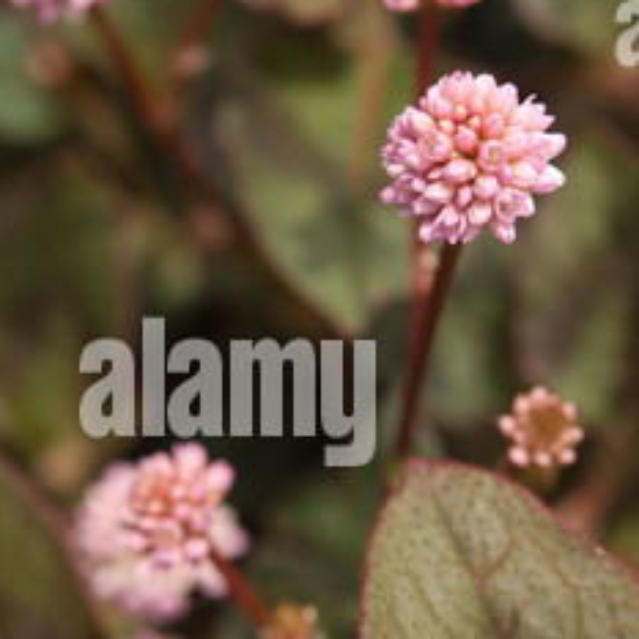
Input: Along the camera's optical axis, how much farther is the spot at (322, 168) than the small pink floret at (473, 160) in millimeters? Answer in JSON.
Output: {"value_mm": 34}
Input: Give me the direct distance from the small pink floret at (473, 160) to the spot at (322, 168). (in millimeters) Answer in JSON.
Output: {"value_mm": 35}
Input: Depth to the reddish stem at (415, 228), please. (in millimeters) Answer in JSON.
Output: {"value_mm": 117}
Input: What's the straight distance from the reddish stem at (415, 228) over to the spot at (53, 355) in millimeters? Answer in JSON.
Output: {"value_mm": 37}
